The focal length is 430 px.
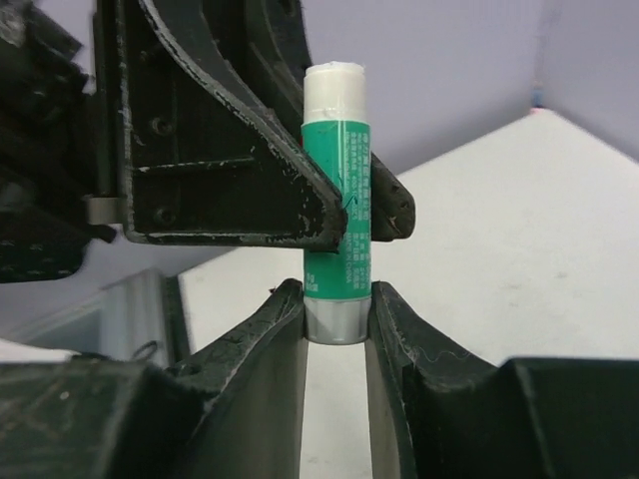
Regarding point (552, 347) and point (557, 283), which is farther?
point (557, 283)

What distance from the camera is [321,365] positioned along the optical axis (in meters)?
0.54

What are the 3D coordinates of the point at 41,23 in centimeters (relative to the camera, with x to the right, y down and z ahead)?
(-12.0, -9.3, 19.2)

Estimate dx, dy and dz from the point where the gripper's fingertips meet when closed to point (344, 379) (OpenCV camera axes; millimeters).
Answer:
(25, 149, 366)

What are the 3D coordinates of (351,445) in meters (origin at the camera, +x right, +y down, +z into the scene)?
(0.035, 0.221, 0.462)

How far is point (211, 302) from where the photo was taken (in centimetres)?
65.6

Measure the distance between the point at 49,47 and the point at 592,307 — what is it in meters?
0.56

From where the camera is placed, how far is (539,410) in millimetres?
30

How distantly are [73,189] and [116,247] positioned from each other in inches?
19.54

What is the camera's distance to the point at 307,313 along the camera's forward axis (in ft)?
0.39

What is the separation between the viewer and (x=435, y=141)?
765 millimetres

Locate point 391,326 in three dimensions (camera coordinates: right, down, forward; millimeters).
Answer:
(17, 20, 98)

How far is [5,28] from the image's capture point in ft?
0.60

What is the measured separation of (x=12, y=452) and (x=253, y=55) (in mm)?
159

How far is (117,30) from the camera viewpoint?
0.458ft

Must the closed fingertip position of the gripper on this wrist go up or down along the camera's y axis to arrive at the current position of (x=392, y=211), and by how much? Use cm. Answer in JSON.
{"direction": "up", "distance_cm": 2.6}

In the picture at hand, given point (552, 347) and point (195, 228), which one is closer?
point (195, 228)

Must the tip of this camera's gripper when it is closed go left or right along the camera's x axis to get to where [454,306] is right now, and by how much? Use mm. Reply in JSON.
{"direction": "right", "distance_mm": 166}

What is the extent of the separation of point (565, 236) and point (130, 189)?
0.58 metres

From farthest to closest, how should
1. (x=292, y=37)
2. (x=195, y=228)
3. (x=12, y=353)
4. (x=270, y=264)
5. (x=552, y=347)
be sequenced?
1. (x=270, y=264)
2. (x=552, y=347)
3. (x=12, y=353)
4. (x=292, y=37)
5. (x=195, y=228)

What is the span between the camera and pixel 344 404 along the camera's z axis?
0.49 m

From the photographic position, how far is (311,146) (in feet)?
0.38

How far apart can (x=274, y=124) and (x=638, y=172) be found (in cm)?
69.1

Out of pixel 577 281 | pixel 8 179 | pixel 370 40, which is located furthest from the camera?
pixel 370 40

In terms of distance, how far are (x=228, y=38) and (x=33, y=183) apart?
0.14 m

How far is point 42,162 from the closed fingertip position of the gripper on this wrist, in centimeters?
17.2

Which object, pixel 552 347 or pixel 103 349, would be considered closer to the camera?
pixel 552 347
